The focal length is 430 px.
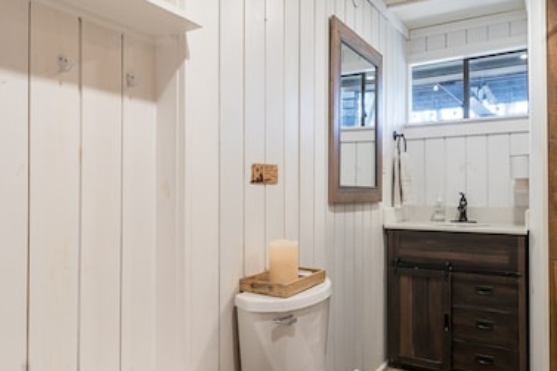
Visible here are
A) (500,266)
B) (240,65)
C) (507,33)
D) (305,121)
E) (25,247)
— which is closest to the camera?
(25,247)

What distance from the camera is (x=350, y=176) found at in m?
2.35

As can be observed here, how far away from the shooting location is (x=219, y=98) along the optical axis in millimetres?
1415

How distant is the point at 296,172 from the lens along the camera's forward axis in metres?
1.85

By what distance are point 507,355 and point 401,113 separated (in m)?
1.76

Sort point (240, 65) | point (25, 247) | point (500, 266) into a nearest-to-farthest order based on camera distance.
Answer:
point (25, 247), point (240, 65), point (500, 266)

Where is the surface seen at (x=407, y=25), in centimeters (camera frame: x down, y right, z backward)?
(-121, 97, -329)

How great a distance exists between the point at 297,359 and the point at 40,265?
33.8 inches

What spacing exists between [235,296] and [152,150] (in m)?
0.56

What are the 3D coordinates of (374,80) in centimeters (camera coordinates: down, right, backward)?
(-65, 59, -268)

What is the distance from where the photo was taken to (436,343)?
2.68 meters

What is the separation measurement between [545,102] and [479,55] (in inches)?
33.1

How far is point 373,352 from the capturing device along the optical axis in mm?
2640

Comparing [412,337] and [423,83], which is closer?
[412,337]

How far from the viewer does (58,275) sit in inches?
40.3

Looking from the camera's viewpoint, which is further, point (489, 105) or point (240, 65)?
point (489, 105)

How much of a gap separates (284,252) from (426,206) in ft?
6.85

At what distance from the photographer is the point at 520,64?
120 inches

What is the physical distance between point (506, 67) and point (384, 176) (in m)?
1.21

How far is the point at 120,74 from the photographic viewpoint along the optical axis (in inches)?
47.1

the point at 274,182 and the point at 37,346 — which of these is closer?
the point at 37,346

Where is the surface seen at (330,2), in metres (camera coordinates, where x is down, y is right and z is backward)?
(-0.92, 0.26, -2.18)

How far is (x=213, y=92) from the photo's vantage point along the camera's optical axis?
139 cm
